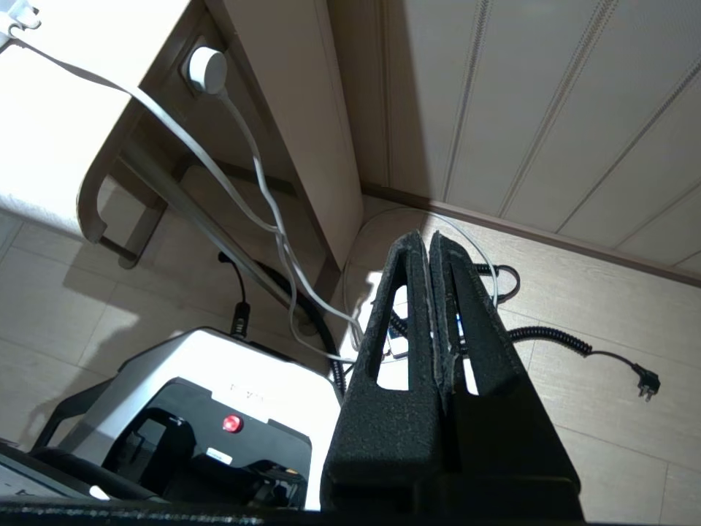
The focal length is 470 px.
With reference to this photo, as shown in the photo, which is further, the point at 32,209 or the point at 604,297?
the point at 604,297

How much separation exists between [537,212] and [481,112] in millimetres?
336

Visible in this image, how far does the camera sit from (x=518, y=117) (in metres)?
0.733

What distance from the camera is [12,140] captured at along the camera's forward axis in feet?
1.128

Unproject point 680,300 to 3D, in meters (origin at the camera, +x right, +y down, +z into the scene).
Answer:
(0.752, 0.086, 1.028)

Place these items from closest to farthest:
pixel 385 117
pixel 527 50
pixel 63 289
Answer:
pixel 527 50 < pixel 385 117 < pixel 63 289

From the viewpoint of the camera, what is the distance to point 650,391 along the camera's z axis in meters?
0.997

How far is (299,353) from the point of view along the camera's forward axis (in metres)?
1.162

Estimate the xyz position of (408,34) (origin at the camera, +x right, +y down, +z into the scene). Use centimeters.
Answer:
(8.1, -31.6, 65.5)

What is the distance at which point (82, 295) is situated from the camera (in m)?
1.288

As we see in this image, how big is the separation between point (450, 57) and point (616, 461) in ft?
2.941

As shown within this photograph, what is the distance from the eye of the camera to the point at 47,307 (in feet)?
4.235

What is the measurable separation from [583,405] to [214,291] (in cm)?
92.5

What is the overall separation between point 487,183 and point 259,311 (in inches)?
24.91

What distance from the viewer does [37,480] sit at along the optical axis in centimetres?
42.1

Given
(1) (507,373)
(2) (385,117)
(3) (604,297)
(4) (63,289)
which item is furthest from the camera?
(4) (63,289)

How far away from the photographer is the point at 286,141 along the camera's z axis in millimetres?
603

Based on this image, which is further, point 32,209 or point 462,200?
point 462,200

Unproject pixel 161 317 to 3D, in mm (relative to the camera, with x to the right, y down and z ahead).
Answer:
(-477, 138, 1239)

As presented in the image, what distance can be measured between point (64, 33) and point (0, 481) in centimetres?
35.7

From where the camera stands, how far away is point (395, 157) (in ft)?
3.305

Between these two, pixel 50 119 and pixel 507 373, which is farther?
pixel 50 119

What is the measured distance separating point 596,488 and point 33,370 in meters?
1.366
